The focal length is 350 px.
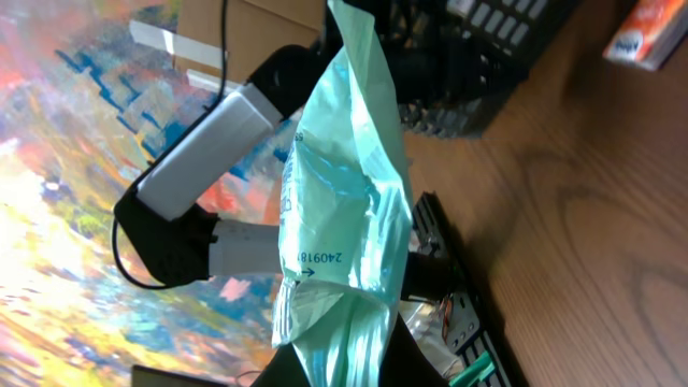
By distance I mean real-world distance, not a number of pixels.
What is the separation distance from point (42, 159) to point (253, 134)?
1.028 meters

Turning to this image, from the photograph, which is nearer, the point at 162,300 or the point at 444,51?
the point at 444,51

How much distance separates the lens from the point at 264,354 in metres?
1.630

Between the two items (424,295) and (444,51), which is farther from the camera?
(424,295)

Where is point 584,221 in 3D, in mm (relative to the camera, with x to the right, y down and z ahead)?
(253, 31, 360)

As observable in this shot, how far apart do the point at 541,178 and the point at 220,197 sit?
0.942m

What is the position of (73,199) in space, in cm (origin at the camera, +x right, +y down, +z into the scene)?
(-85.1, 2.3, 110.0)

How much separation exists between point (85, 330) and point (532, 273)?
1762mm

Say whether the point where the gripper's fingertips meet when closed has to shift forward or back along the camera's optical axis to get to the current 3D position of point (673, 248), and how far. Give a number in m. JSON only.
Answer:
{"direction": "forward", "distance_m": 0.186}

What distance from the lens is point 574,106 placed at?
16.18 inches

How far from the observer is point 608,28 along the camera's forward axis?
39.6 centimetres

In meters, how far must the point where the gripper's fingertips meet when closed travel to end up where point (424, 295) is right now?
0.437

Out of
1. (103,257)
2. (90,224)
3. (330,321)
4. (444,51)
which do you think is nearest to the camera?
(330,321)

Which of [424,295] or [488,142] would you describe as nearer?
[424,295]

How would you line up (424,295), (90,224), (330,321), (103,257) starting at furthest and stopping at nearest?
(103,257) > (90,224) > (424,295) > (330,321)

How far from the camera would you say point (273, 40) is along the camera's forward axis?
83.3 cm

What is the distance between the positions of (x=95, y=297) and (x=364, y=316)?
5.455ft

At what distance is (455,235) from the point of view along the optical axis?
0.569 metres

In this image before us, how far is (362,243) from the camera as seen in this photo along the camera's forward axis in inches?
3.28

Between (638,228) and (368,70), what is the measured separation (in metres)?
0.346

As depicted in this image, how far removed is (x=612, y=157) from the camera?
351mm

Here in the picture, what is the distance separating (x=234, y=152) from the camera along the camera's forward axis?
1.211ft

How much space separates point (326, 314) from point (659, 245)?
1.142 ft

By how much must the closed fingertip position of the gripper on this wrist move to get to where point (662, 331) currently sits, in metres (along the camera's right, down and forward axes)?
(0.254, 0.075, 0.178)

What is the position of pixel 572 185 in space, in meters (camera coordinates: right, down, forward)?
(0.258, -0.007, 0.385)

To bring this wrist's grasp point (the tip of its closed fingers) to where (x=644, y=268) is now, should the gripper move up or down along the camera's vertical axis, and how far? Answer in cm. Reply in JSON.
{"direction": "down", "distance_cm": 3.0}

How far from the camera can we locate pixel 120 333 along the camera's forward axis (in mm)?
1499
